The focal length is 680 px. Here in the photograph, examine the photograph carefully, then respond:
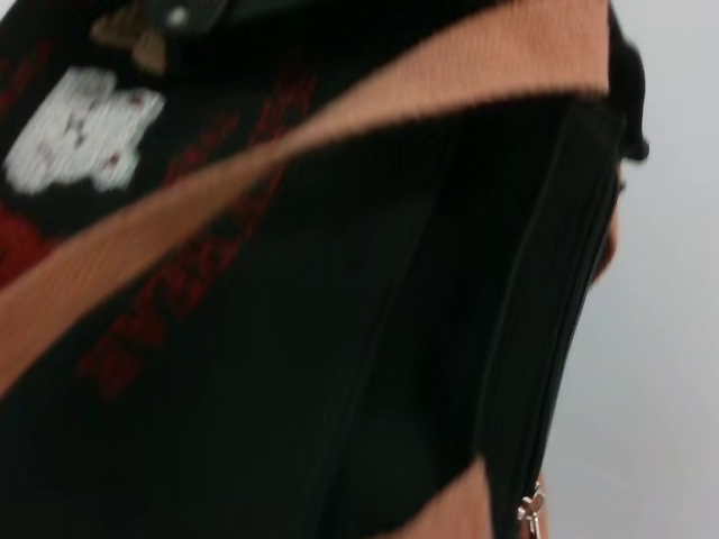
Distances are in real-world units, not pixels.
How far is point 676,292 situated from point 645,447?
0.098m

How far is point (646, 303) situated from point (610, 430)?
83 mm

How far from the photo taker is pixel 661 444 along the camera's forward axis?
1.359 feet

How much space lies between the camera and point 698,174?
441 millimetres

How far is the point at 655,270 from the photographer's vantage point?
0.435 metres

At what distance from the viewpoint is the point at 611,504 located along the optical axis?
0.415m

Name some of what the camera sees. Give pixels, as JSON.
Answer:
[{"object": "zipper", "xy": [553, 304]}]

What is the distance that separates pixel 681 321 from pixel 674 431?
0.067 meters

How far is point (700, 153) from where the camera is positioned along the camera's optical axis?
1.454 feet

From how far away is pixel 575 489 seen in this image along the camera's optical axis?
423 mm

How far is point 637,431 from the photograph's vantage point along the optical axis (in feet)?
1.375

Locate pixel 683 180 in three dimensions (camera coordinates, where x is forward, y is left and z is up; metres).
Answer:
(0.442, -0.204, 0.059)

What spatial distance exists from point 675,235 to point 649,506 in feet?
0.552

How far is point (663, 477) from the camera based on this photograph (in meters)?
0.410

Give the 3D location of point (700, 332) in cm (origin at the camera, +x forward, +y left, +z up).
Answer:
(42.1, -20.4, -3.8)
